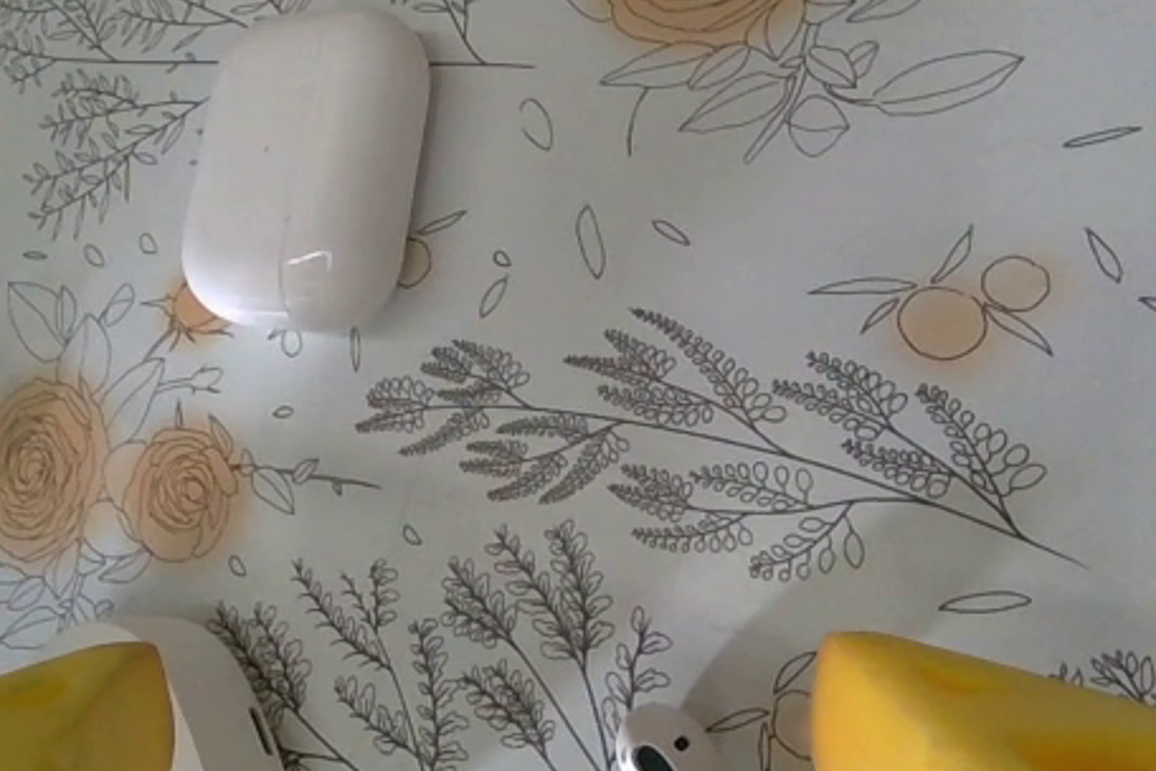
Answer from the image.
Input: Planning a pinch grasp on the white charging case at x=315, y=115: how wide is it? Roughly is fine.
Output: approx. 4 cm
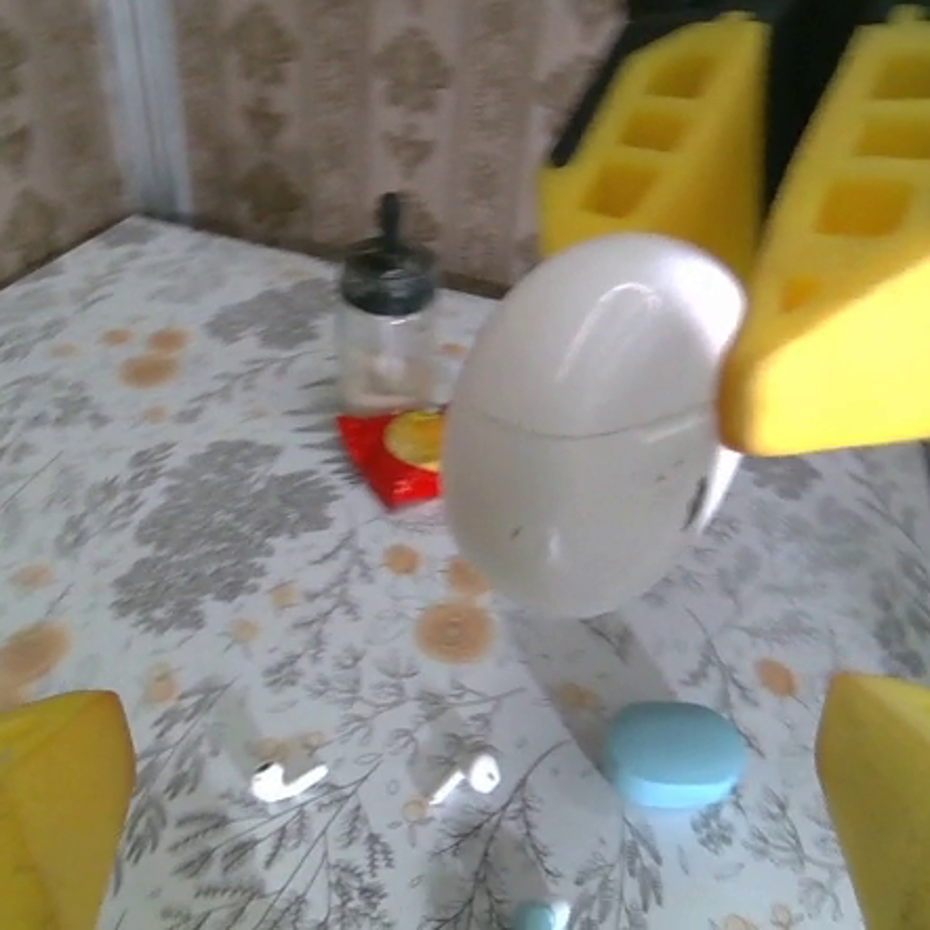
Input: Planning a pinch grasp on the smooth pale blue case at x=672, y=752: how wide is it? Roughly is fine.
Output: approx. 6 cm
